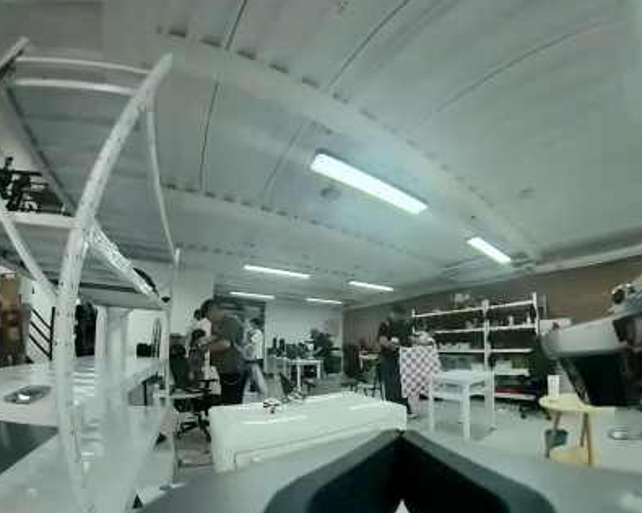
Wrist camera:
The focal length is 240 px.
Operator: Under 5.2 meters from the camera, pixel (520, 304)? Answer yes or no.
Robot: Yes
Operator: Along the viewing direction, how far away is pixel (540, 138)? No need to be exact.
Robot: 1.5 meters
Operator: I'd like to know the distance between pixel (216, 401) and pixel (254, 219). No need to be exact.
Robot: 2.4 meters
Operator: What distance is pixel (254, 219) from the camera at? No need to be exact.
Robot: 3.5 meters
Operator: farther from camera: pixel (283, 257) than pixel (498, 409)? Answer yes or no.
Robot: Yes
